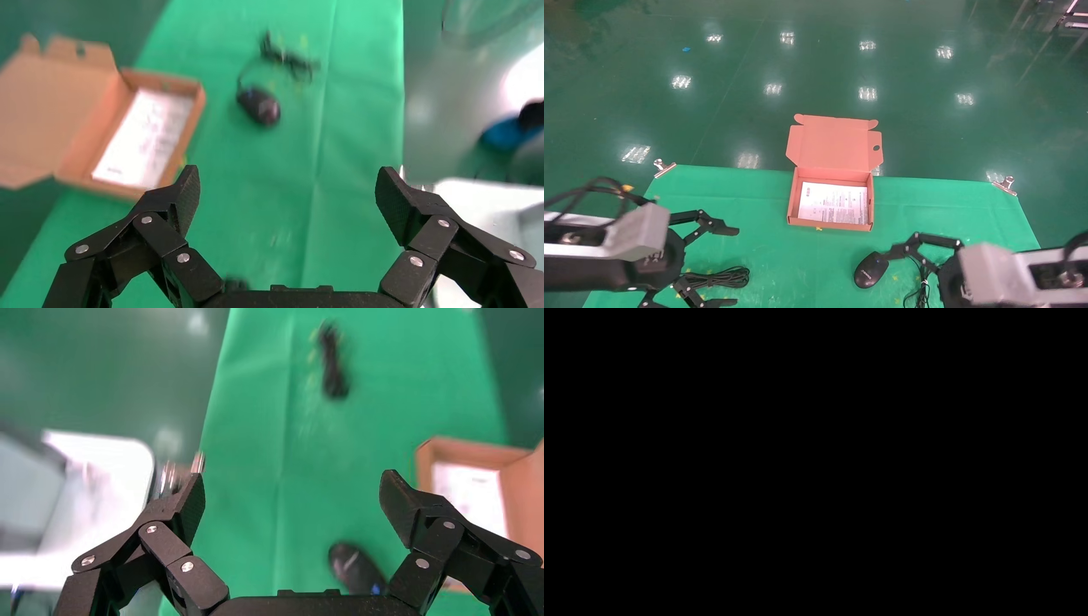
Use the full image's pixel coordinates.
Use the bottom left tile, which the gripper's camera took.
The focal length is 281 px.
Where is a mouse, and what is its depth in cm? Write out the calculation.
Location: (355, 568)
Edges: (342, 583), (370, 559)
Span in pixels = √((370 − 342)² + (583 − 559)²) = 37 px
True span ≈ 5.8 cm
Depth = focal length × true span / span in pixels = 281 × 5.8 / 37 = 44.0 cm
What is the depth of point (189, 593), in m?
0.073
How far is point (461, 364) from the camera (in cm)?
64.9
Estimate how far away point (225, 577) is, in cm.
41.6
